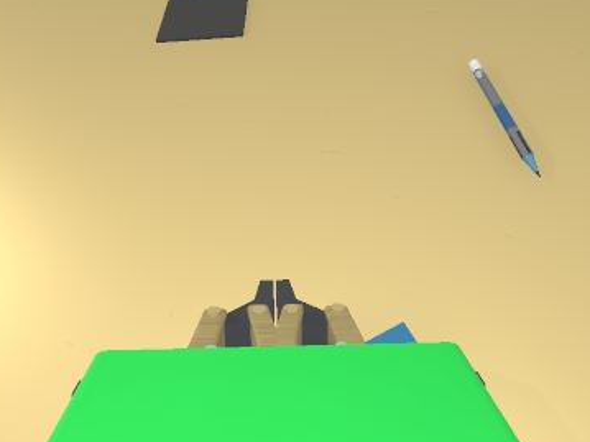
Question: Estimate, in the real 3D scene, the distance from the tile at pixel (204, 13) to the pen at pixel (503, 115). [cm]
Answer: I'd say 26.3cm.

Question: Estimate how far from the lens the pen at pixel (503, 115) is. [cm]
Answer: It's about 28.3cm away.

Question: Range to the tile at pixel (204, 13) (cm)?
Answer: Approximately 37.3cm.

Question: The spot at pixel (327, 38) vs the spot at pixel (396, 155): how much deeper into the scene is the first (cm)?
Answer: By about 6.6cm.

